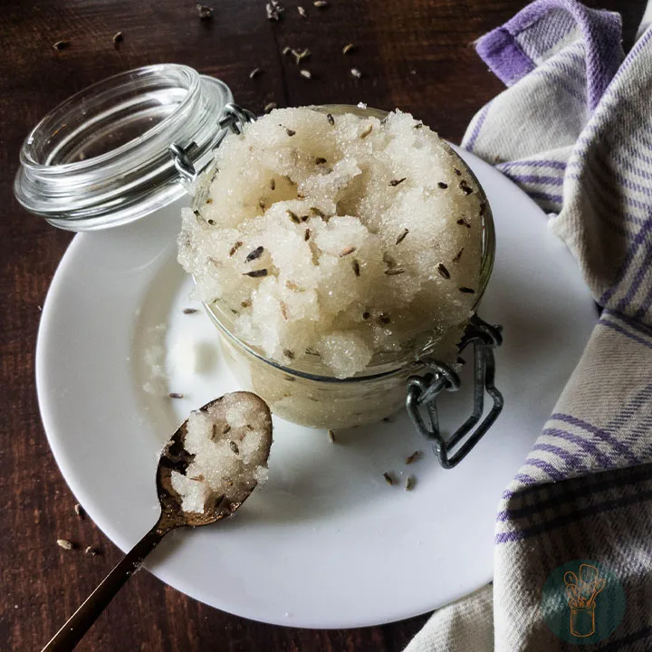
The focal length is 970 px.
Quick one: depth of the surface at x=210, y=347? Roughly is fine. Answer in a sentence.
The surface at x=210, y=347 appears at a camera distance of 32 cm.
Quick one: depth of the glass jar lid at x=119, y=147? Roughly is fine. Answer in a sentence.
The glass jar lid at x=119, y=147 appears at a camera distance of 34 cm.
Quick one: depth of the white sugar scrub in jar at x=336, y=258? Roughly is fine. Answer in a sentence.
The white sugar scrub in jar at x=336, y=258 appears at a camera distance of 24 cm.
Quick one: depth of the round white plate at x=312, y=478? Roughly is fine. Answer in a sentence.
The round white plate at x=312, y=478 appears at a camera distance of 30 cm.
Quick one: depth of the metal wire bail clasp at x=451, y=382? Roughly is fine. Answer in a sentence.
The metal wire bail clasp at x=451, y=382 appears at a camera distance of 25 cm.
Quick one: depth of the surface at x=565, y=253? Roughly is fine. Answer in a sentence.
The surface at x=565, y=253 appears at a camera distance of 32 cm.
